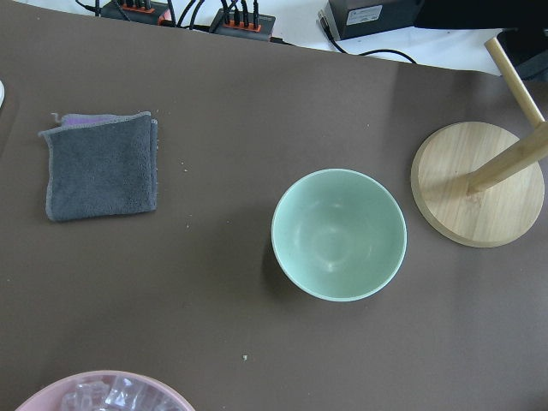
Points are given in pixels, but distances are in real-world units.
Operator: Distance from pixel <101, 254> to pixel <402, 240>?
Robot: ~12.9 inches.
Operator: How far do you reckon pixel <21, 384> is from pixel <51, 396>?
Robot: ~4.2 inches.
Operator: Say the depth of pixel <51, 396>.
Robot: ~13.4 inches.
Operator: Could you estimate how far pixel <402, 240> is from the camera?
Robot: ~15.4 inches.
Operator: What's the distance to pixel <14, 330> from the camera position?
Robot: ~16.8 inches.
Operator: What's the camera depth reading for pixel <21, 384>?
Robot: ~16.3 inches.
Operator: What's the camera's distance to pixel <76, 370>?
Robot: ~16.4 inches.
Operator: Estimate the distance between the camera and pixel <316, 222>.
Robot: ~17.3 inches.
